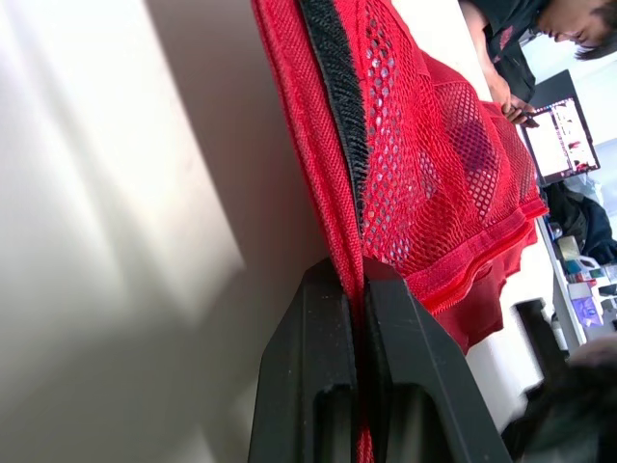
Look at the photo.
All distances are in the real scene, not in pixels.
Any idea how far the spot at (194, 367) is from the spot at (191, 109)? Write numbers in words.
Six centimetres.

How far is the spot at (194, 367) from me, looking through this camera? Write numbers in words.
Eight centimetres.

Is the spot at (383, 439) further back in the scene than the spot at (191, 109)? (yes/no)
No.

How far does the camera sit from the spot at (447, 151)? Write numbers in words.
Sixteen centimetres.

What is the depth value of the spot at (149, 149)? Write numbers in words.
Eight centimetres.

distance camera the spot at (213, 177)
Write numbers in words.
Nine centimetres.

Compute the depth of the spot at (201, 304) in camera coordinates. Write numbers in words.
Eight centimetres.

